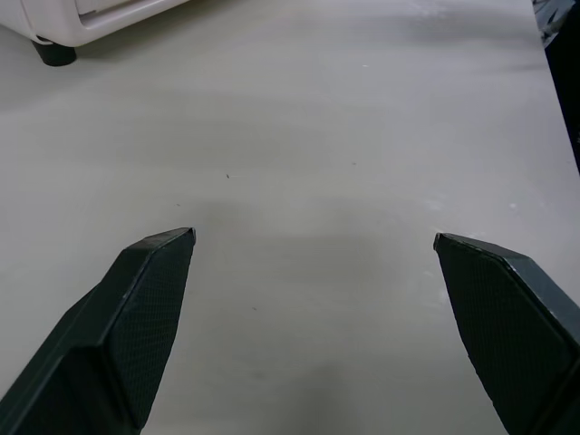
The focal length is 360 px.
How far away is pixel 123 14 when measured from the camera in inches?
8.14

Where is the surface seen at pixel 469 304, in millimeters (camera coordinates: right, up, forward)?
(42, -20, 81)

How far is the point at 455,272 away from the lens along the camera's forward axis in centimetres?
8.9

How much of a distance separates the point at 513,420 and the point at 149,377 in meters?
0.07

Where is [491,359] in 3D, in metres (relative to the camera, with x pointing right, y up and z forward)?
(0.042, -0.029, 0.073)

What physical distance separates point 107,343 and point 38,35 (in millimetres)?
211

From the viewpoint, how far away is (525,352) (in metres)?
0.06

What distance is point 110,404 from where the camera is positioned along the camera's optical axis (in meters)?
0.06

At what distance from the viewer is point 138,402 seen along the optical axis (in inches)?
2.57

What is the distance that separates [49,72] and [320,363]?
0.789 ft

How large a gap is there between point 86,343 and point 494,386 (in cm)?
7.7

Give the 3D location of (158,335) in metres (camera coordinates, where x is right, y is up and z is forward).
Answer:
(-0.027, -0.024, 0.073)

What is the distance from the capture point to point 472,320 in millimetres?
80

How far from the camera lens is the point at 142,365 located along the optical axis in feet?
0.22

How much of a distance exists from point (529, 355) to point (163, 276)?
0.240 feet

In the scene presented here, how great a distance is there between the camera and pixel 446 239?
3.75 inches

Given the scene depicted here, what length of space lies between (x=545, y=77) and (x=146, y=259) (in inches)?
14.22

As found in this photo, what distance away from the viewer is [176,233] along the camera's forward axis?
0.314ft
